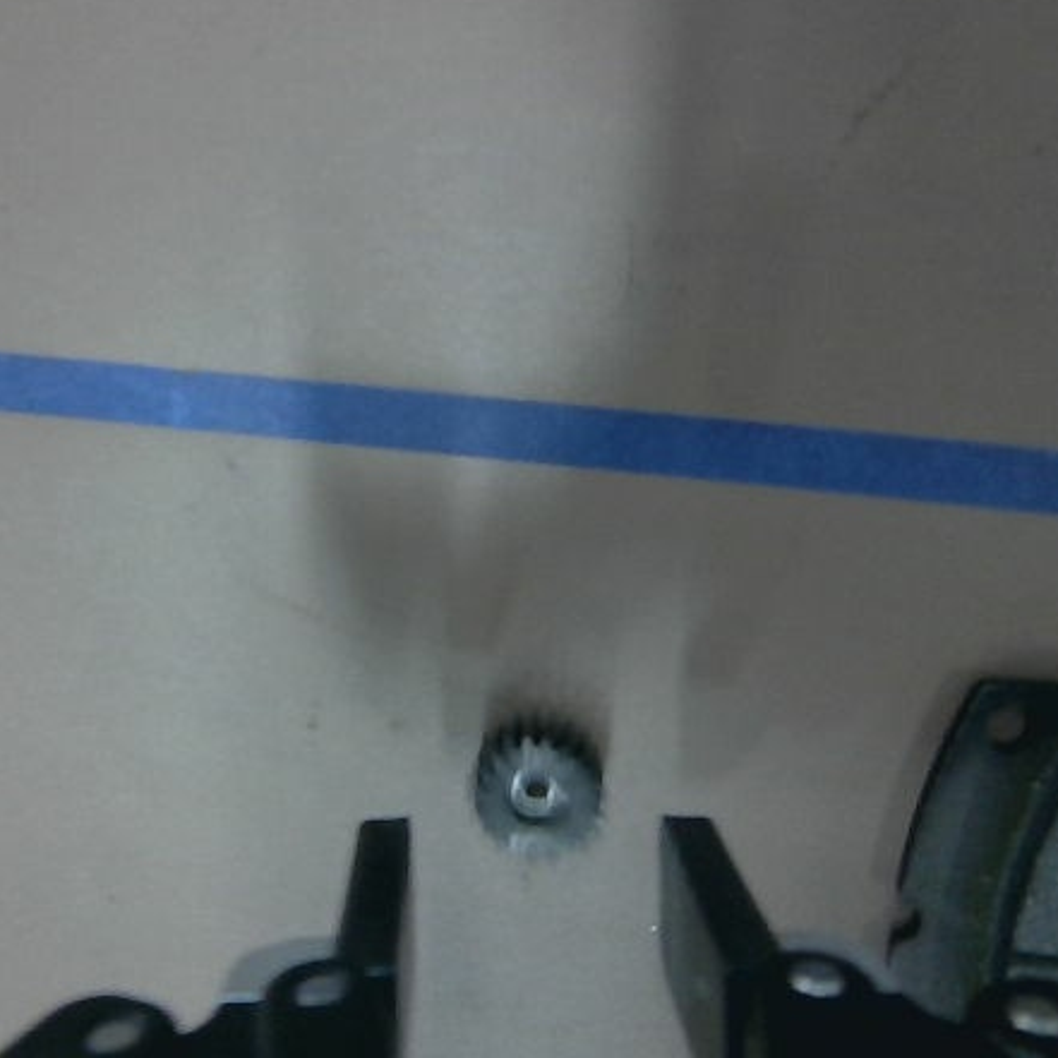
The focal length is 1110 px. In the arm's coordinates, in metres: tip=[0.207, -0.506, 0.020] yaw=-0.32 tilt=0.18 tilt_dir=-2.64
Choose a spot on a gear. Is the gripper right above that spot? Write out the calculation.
Gear: at (540, 768)
Spot straight below the gripper: (543, 782)
Gap right in the image ≈ 0.000 m
Gap up in the image ≈ 0.002 m
Image right, in the arm's axes = (cos(yaw), sin(yaw)) = (cos(-0.32), sin(-0.32)) = (0.949, -0.315)
Image up, in the arm's axes = (-sin(yaw), cos(yaw)) = (0.315, 0.949)
Move = gap right × image right + gap up × image up = 0.000 × (0.949, -0.315) + 0.002 × (0.315, 0.949) = (0.001, 0.002) m
New position = tip + move = (0.207, -0.506) + (0.001, 0.002) = (0.208, -0.504) m
Length of the move = √(0.001² + 0.002²) = 0.002 m
Lined up (within 0.02 m)? 0.002 < 0.02, so yes
